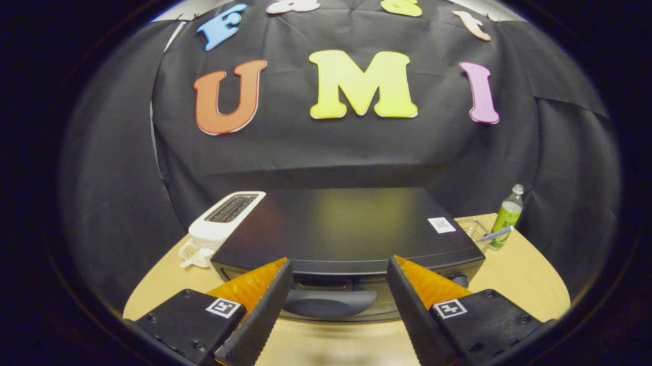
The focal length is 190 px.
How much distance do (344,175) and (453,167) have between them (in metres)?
0.368

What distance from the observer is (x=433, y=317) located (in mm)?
54

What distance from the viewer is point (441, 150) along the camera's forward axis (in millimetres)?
520

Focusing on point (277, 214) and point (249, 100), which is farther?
point (249, 100)

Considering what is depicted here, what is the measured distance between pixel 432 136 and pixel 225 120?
66.5 cm

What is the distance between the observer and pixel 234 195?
1.369ft

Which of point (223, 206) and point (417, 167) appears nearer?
point (223, 206)

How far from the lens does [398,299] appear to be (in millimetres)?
95

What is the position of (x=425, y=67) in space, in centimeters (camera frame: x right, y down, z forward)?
(32.7, -46.9, 48.5)

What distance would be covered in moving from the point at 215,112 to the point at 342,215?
23.59 inches

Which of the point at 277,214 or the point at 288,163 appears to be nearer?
the point at 277,214

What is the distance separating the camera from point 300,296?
0.125 metres

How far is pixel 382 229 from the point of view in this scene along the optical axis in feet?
0.671

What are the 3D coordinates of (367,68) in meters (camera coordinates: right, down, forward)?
(0.123, -0.428, 0.508)

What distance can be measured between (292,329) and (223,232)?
0.202 metres

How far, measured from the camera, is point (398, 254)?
0.162 meters

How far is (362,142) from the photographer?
53.7 centimetres
